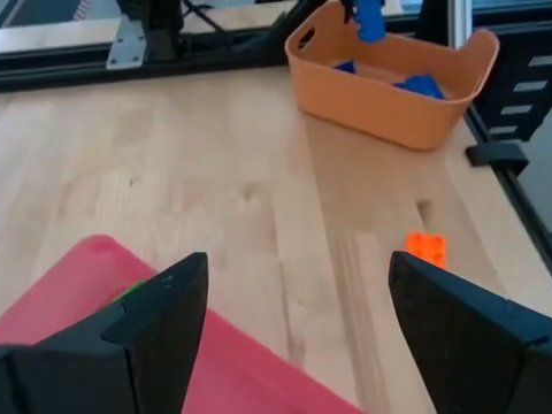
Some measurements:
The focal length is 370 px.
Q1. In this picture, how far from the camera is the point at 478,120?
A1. Roughly 44.1 cm from the viewpoint.

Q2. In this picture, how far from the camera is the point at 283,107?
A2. Roughly 46.8 cm from the viewpoint.

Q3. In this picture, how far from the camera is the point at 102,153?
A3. Roughly 43.2 cm from the viewpoint.

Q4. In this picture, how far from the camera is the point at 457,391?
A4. Roughly 7.7 cm from the viewpoint.

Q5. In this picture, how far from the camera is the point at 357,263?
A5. Roughly 33.6 cm from the viewpoint.

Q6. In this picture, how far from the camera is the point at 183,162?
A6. Roughly 41.8 cm from the viewpoint.

